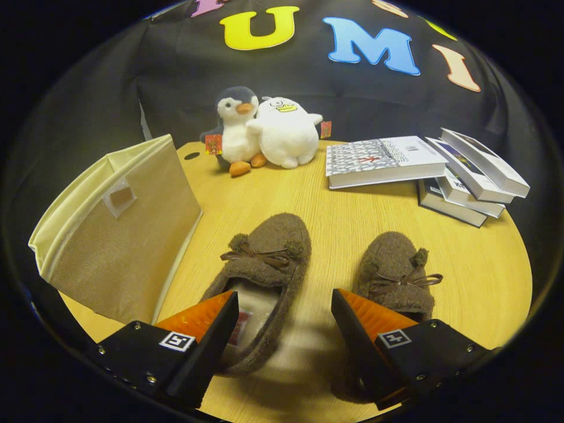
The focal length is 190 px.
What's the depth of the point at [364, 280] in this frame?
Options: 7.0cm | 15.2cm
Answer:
15.2cm
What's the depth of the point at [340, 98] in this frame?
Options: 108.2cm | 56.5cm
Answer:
56.5cm
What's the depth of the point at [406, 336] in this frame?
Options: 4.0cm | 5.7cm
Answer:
5.7cm
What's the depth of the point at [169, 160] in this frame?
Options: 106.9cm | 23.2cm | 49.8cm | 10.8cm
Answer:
23.2cm
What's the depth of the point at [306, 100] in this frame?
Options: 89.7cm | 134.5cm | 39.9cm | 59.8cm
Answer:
59.8cm
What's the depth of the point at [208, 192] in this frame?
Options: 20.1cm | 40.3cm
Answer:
40.3cm
